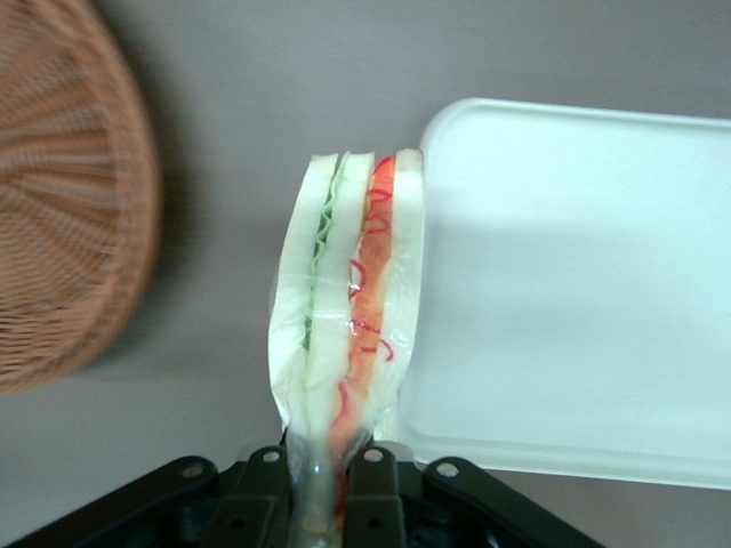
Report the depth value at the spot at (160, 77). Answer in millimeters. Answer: about 276 mm
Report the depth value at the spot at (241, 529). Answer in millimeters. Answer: about 84 mm
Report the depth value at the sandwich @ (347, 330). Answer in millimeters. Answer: about 130 mm
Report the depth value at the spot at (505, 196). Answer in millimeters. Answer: about 290 mm
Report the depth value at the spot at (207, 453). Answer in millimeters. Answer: about 359 mm
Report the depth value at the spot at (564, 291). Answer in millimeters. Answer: about 307 mm
